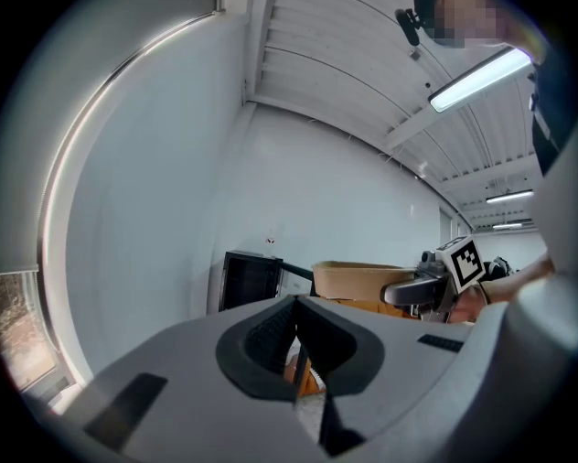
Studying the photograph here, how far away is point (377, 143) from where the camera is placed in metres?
1.521

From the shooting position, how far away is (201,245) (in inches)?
41.89

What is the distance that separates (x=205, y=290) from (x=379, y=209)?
2.208m

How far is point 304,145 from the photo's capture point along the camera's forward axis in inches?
56.18

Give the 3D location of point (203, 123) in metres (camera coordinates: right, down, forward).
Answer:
(-0.572, -0.713, 0.692)

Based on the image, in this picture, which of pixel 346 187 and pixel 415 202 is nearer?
pixel 346 187

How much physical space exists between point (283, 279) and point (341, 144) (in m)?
1.772

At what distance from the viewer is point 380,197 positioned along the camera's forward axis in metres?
1.672

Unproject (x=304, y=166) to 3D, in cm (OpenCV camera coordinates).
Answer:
(16.2, -70.4, 141.1)

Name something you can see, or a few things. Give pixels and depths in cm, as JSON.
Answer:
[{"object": "fridge", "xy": [246, 280], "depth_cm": 112.0}]

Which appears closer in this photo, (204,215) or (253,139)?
(204,215)

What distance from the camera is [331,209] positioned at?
57.64 inches

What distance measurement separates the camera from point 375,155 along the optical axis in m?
1.707

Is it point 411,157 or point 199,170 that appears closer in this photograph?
point 199,170

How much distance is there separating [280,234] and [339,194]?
0.832 metres

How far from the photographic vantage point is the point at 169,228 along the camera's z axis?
0.653 m

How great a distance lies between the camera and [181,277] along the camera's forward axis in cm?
84.3

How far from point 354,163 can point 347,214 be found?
720 mm
